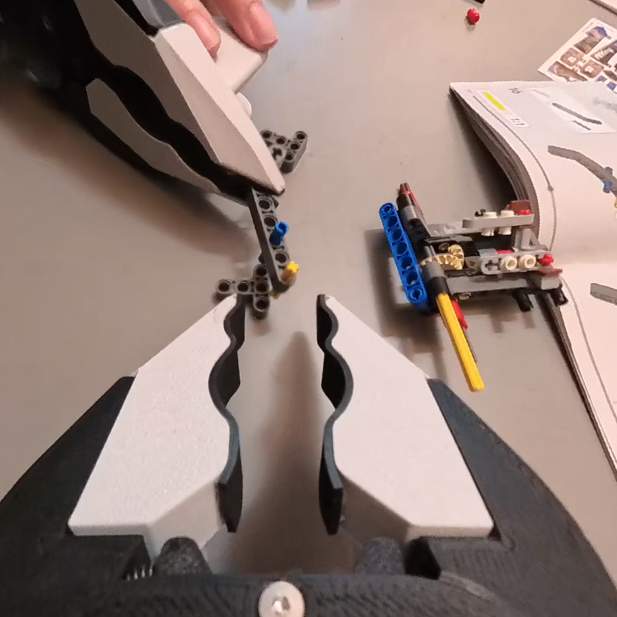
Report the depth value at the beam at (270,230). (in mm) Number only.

153

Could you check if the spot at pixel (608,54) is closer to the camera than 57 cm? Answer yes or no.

Yes.

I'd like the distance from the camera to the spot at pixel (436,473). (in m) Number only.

0.071

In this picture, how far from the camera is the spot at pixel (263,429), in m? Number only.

0.150

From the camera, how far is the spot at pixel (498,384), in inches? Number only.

6.8

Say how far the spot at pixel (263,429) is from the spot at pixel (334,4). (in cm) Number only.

28.4

